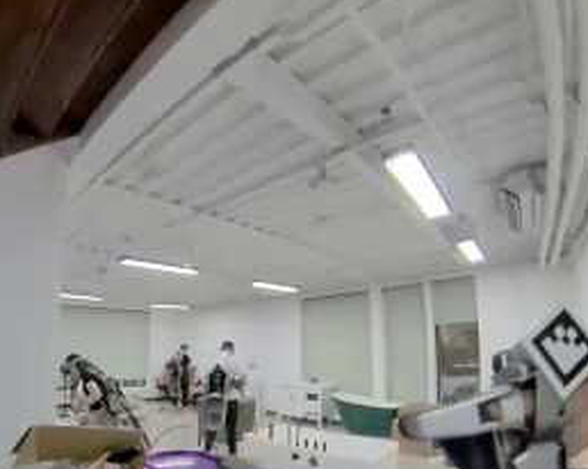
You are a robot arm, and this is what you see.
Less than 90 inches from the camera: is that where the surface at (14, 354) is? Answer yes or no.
yes
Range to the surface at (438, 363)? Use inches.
233 inches from the camera.
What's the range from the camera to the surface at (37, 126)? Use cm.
The depth is 141 centimetres.
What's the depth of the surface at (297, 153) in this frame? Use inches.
Somewhere near 101 inches.
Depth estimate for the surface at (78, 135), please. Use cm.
Its depth is about 171 centimetres.
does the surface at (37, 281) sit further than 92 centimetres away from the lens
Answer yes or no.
yes
